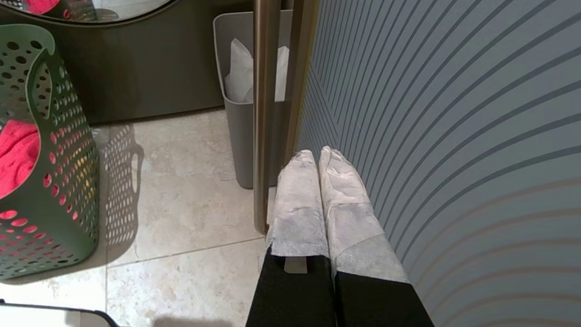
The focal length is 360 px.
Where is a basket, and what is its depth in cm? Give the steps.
Location: (65, 157)
Edge pixels: (16, 24), (16, 279)
Span in pixels = 279 - 24 = 255 px
Real span ≈ 47.3 cm
Depth = focal length × real span / span in pixels = 360 × 47.3 / 255 = 66.8 cm
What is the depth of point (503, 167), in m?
0.18
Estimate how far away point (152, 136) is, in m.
0.91
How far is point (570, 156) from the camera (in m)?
0.15
